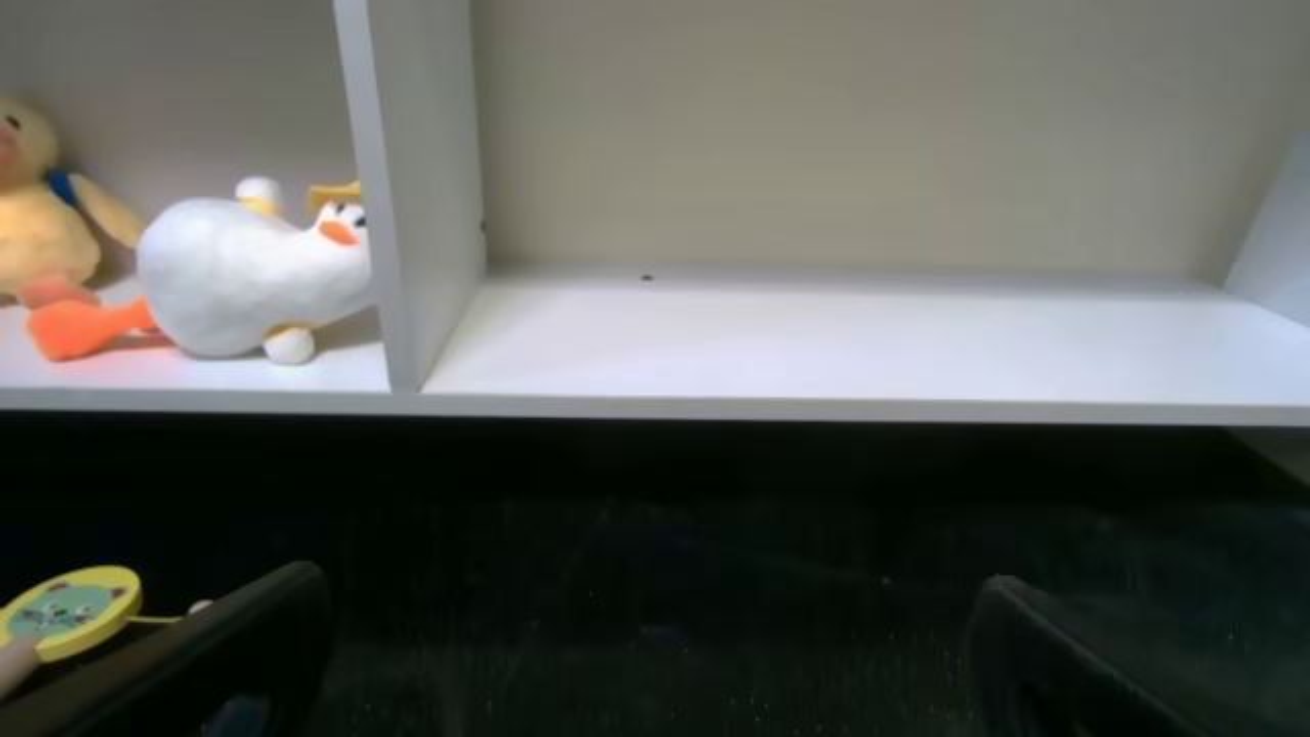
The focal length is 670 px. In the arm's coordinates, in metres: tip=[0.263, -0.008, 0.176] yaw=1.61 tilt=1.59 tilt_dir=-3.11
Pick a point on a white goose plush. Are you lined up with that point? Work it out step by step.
White goose plush: pixel (252, 279)
Where the gripper would land if lowered straight down: below the image
Gap right in the image ≈ -0.196 m
Gap up in the image ≈ 0.230 m
Image right, in the arm's axes = (cos(yaw), sin(yaw)) = (cos(1.61), sin(1.61)) = (-0.039, 0.999)
Image up, in the arm's axes = (-sin(yaw), cos(yaw)) = (-0.999, -0.039)
Move = gap right × image right + gap up × image up = -0.196 × (-0.039, 0.999) + 0.230 × (-0.999, -0.039) = (-0.222, -0.205) m
New position = tip + move = (0.263, -0.008) + (-0.222, -0.205) = (0.041, -0.213) m
Length of the move = √((-0.222)² + (-0.205)²) = 0.302 m
Lined up (within 0.02 m)? 0.302 ≥ 0.02, so no
